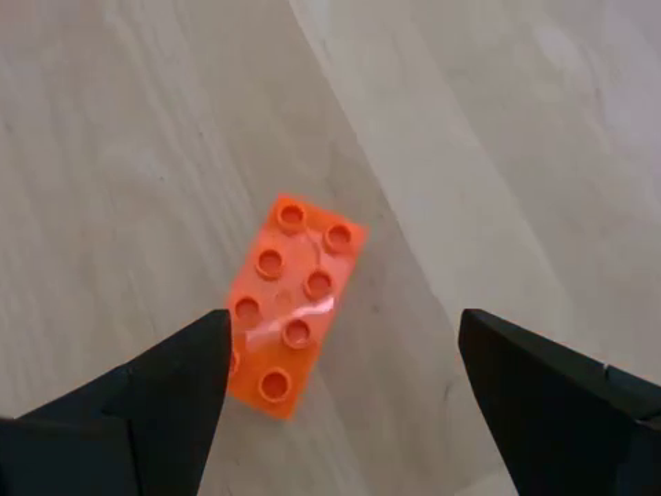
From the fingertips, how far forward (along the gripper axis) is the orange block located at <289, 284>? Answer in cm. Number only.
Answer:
2.7
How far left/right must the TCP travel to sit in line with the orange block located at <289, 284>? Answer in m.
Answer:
left by 0.014
